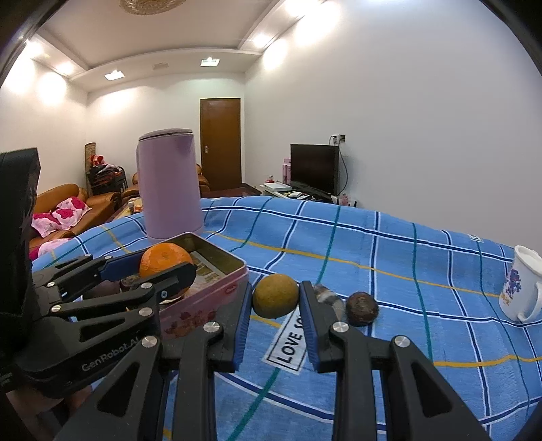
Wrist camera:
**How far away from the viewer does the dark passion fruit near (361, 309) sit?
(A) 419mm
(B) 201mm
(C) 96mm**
B

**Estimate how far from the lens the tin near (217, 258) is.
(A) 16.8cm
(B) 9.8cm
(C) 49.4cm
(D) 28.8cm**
D

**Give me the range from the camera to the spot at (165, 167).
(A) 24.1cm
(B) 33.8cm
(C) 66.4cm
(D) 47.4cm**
B

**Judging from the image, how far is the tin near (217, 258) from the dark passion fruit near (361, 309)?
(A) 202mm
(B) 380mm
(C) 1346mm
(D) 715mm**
A

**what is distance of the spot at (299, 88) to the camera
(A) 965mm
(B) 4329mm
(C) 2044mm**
C

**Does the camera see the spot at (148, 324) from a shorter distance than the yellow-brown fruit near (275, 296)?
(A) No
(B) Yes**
B

